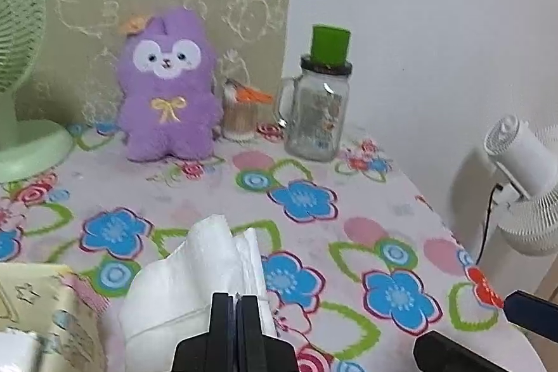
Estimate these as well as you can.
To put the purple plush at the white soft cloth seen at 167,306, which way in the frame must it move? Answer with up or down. down
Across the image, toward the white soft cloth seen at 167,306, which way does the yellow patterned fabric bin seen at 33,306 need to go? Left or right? right
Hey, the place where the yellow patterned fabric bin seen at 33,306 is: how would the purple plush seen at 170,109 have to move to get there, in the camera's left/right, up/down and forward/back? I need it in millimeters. left: 45, then down: 185, then back: 273
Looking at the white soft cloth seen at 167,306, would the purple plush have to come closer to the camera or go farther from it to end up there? closer
